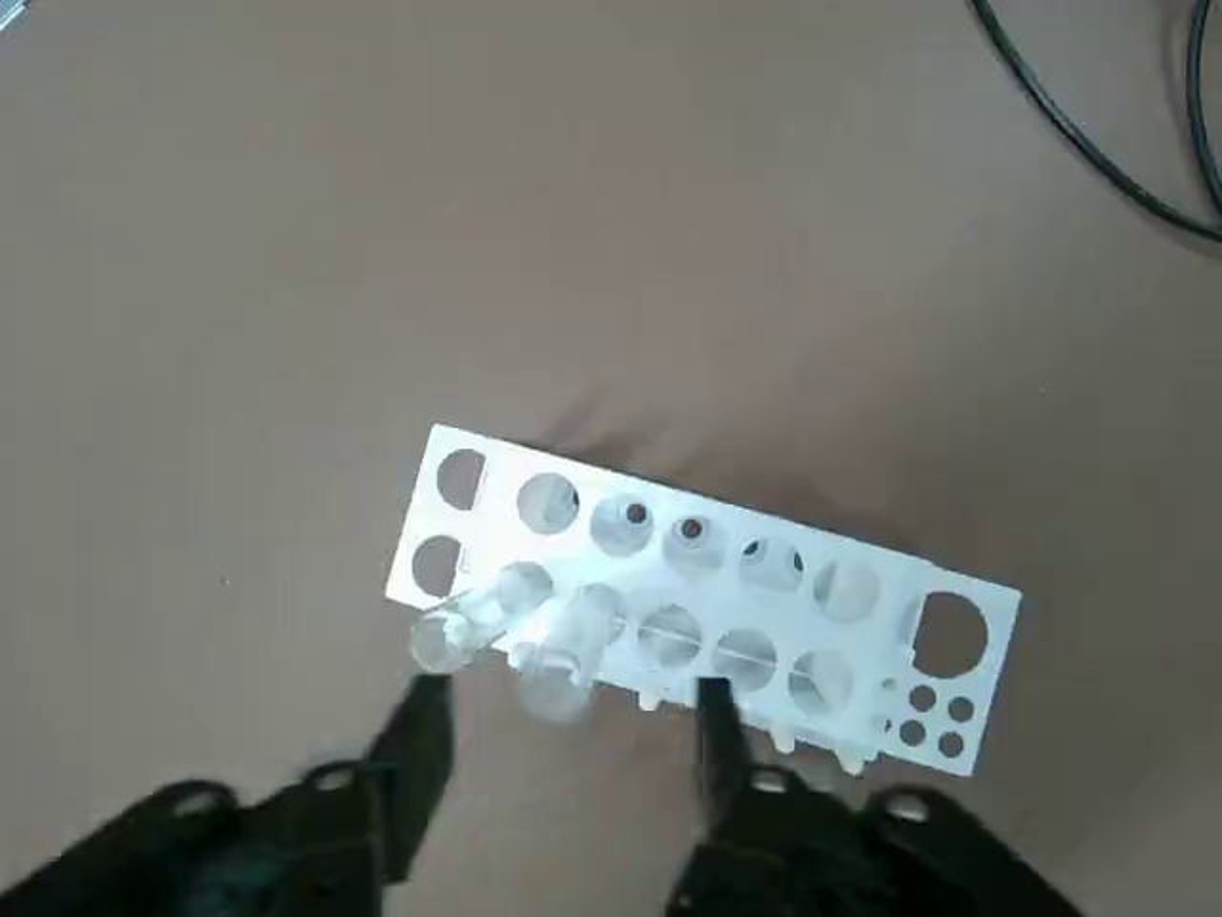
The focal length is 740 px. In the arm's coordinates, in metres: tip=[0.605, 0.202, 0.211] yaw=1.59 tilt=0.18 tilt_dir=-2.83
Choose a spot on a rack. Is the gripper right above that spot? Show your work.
Rack: at (695, 602)
Where the gripper would land: (613, 620)
Gap right in the picture ~ 0.030 m
Gap up in the picture ~ 0.006 m
Picture right, in the arm's axes = (cos(yaw), sin(yaw)) = (cos(1.59), sin(1.59)) = (-0.019, 1.000)
Picture up, in the arm's axes = (-sin(yaw), cos(yaw)) = (-1.000, -0.019)
Move = gap right * picture right + gap up * picture up = 0.030 * (-0.019, 1.000) + 0.006 * (-1.000, -0.019) = (-0.007, 0.030) m
Target = tip + move = (0.605, 0.202) + (-0.007, 0.030) = (0.598, 0.232) m
Length of the move = sqrt((-0.007)**2 + 0.030**2) = 0.031 m
Lined up (within 0.02 m)? 0.031 >= 0.02, so no
